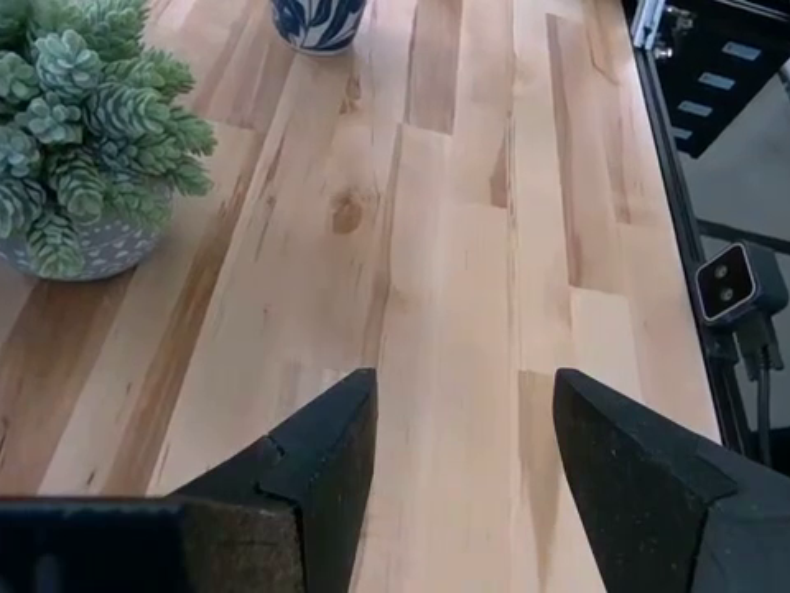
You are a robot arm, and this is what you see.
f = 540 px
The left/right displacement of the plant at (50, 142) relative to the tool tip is 151mm to the left.
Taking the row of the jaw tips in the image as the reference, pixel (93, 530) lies below it.
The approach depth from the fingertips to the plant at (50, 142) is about 109mm.
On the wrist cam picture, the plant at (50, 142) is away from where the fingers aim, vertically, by 44mm up.
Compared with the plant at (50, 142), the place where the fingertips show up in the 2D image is lower.
